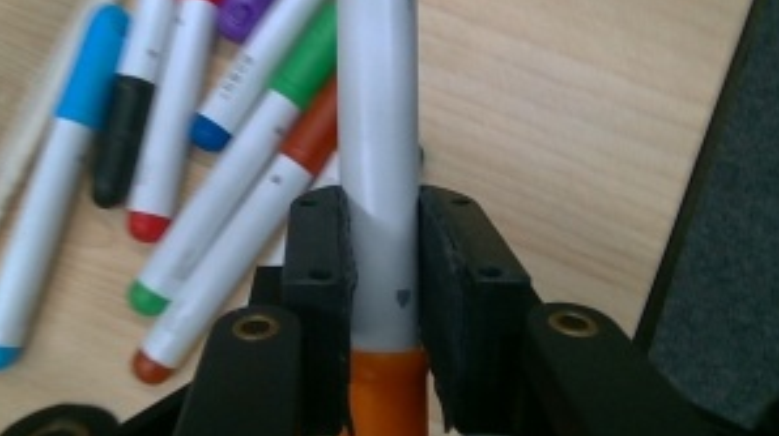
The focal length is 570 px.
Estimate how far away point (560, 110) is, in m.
0.21
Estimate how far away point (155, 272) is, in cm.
19.2
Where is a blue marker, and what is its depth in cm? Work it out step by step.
Position in the image: (84, 105)
Edge pixels: (32, 181), (72, 195)
Span in pixels = sqrt((72 - 32)**2 + (195 - 181)**2) = 42 px
Real span ~ 1.4 cm
Distance from the camera = focal length * real span / span in pixels = 570 * 1.4 / 42 = 19.0 cm
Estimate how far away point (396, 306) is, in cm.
10.4
